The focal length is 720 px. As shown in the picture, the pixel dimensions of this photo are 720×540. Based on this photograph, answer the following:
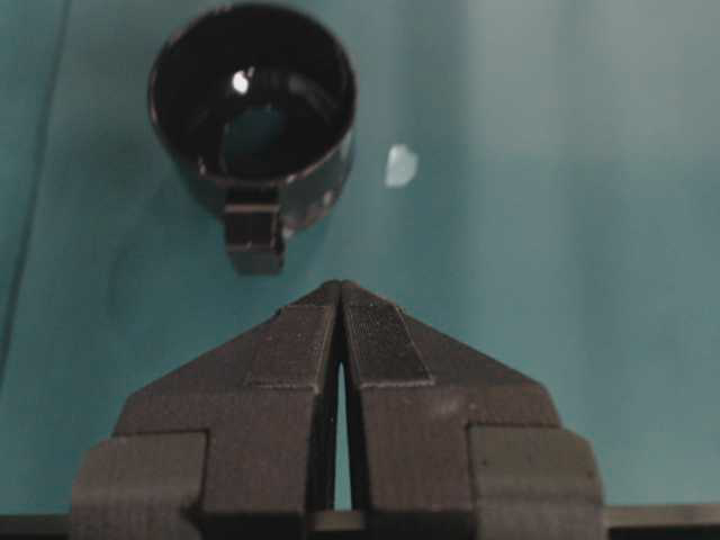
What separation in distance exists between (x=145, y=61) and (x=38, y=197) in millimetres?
77

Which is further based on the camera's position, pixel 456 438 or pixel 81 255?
pixel 81 255

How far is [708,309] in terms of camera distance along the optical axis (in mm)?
290

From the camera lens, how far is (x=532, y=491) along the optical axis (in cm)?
8.8

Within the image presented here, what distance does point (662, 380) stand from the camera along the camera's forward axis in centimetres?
28.1

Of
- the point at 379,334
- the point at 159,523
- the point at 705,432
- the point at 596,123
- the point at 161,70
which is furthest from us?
the point at 596,123

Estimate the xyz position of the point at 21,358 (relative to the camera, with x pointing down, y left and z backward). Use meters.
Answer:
(0.037, 0.128, -0.281)

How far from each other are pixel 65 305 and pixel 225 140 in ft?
0.308

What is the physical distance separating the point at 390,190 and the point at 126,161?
0.114 metres

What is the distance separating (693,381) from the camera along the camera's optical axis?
0.281m

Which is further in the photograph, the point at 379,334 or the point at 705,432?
the point at 705,432

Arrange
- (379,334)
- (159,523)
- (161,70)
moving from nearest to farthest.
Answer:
(159,523)
(379,334)
(161,70)

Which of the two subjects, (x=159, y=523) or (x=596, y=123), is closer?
(x=159, y=523)

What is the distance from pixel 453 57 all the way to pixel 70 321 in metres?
0.200

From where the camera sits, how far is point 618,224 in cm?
30.0

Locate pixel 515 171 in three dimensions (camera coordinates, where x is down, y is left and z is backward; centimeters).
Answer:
(-4.0, -7.2, -30.7)

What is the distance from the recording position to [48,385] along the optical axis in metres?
0.277

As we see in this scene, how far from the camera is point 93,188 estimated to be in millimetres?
303

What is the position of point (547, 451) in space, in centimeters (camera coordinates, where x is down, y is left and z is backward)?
(2.3, -2.5, -8.9)

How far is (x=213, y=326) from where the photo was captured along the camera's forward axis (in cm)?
28.5

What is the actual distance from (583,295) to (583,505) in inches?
8.50

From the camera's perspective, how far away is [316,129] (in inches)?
11.84

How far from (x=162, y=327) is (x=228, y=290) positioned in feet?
0.098
